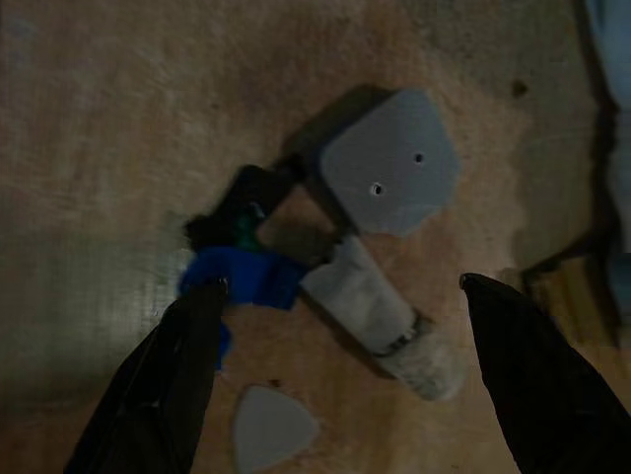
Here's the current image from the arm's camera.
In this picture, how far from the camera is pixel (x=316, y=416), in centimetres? 15.3 cm
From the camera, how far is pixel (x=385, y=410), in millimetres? 159 mm
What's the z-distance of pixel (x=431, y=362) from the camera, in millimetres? 150 mm
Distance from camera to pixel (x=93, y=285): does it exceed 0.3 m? nope
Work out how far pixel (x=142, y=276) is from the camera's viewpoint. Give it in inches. 5.2 in
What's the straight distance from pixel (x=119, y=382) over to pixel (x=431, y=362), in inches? 4.5 in
